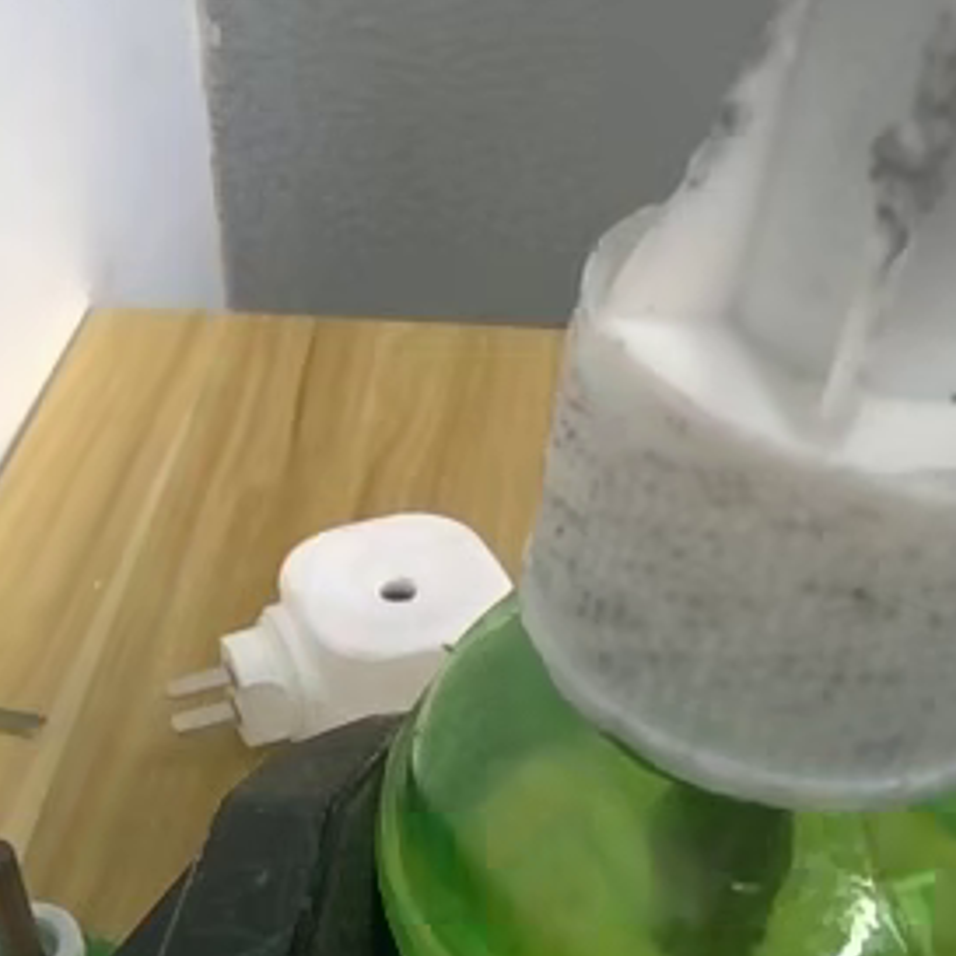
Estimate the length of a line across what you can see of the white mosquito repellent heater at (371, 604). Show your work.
Physical size ≈ 7.6 cm
Endpoints: (250, 741), (446, 521)
Apparent size = √((446 - 250)² + (741 - 521)²) = 295 px
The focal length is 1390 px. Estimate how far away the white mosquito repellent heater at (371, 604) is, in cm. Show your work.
Distance from the camera = focal length × physical size / apparent size = 1390 × 7.6 / 295 = 35.8 cm
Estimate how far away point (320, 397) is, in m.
0.483
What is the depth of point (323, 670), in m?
0.332
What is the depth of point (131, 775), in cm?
34.4
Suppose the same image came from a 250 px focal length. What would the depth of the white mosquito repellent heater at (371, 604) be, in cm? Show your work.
Distance from the camera = focal length × physical size / apparent size = 250 × 7.6 / 295 = 6.4 cm
